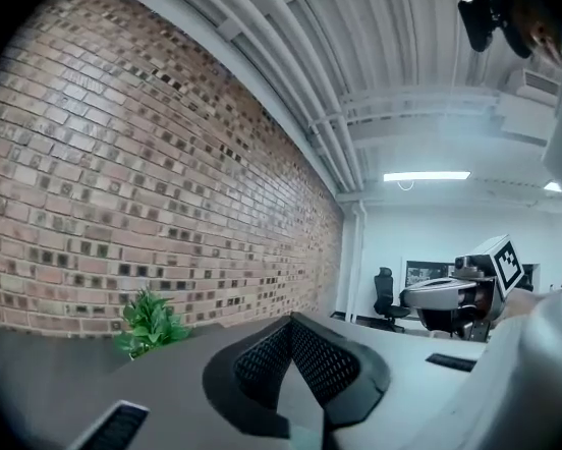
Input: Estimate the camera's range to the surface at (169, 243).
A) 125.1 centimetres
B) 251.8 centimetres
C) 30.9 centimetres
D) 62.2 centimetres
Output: D
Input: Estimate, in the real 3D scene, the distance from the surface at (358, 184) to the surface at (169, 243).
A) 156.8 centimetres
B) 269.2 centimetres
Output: B
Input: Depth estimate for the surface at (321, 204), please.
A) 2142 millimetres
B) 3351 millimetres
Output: A
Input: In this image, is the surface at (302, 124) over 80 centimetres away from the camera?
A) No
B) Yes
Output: B
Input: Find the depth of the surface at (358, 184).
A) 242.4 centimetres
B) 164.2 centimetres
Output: A
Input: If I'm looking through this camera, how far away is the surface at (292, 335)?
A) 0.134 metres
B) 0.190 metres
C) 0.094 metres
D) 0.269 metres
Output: C
